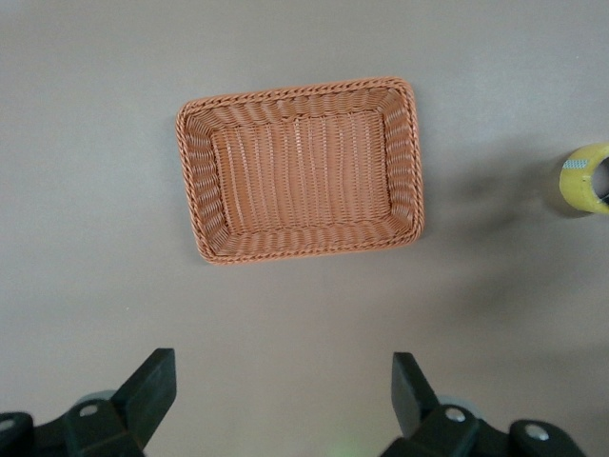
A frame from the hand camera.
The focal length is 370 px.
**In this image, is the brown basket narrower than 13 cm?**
No.

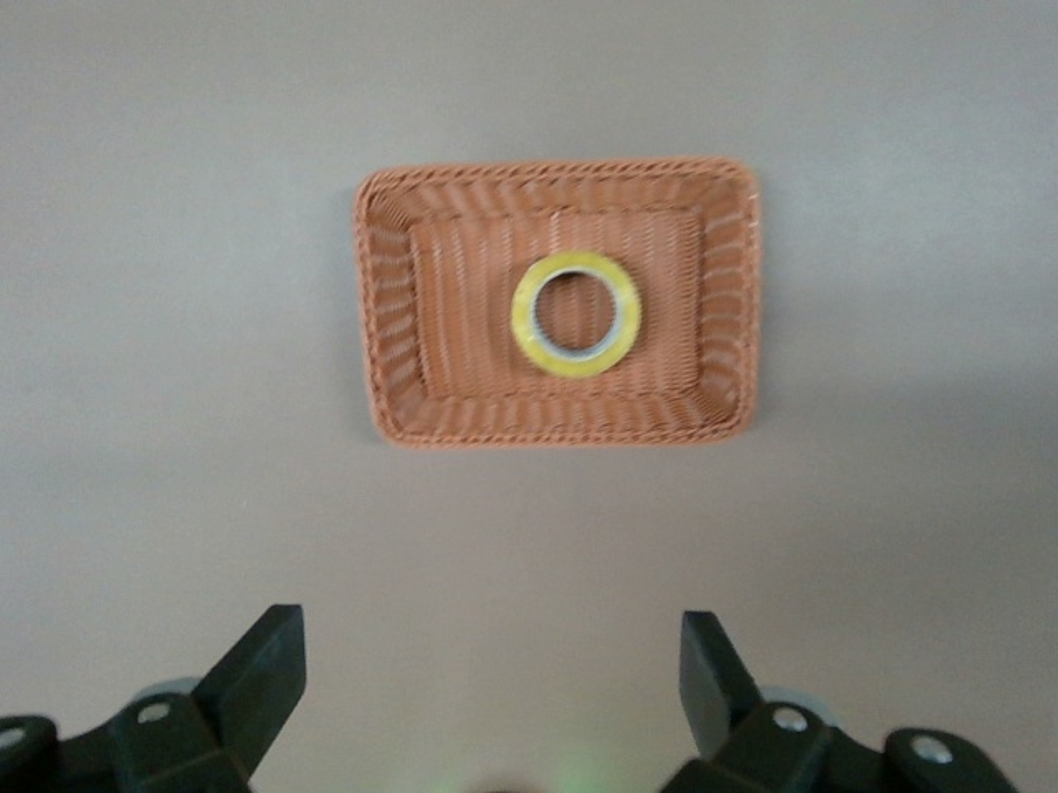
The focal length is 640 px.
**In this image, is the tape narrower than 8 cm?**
No.

